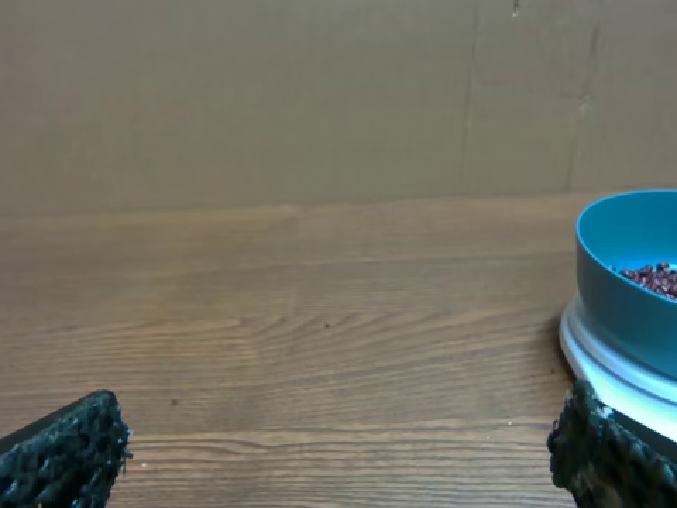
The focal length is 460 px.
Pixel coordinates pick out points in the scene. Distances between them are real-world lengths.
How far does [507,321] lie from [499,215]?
21.3cm

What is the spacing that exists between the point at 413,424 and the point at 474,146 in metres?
0.41

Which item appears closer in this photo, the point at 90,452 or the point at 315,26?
the point at 90,452

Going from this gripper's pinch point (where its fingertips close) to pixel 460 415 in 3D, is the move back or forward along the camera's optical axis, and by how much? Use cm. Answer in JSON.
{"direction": "forward", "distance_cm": 20.6}

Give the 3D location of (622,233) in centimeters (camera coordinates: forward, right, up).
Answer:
(35.0, 22.2, 1.6)

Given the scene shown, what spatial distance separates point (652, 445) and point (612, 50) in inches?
23.82

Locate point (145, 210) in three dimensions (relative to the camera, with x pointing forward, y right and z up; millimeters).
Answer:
(637, -265, 59)

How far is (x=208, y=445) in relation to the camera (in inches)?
11.59

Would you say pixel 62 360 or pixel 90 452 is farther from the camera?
pixel 62 360

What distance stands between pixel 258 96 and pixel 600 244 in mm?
414

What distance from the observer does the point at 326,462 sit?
0.913 feet

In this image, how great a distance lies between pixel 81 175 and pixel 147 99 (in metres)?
0.15

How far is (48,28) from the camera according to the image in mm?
530

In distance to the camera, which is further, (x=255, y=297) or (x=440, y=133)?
(x=440, y=133)

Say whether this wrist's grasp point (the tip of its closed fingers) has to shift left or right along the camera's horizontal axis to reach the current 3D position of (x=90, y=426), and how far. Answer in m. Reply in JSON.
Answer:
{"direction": "left", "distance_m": 0.047}

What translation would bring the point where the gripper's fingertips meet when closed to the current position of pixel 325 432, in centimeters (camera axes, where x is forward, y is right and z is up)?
(20.2, -1.0, -8.2)

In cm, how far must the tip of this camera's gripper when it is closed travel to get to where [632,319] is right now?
23.2

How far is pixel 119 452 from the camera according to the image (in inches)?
3.79

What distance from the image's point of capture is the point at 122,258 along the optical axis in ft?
1.70

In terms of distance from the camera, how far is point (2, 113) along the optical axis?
1.899 feet

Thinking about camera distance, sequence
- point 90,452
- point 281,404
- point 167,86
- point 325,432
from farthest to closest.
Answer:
point 167,86, point 281,404, point 325,432, point 90,452

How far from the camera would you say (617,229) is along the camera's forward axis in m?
0.35

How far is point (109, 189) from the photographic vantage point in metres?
0.62

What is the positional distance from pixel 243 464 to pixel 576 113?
0.55 m

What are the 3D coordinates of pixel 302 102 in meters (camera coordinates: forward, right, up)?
(0.566, -0.044, 0.187)

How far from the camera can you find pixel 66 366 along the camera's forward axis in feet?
1.21

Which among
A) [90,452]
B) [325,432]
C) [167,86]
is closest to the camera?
[90,452]
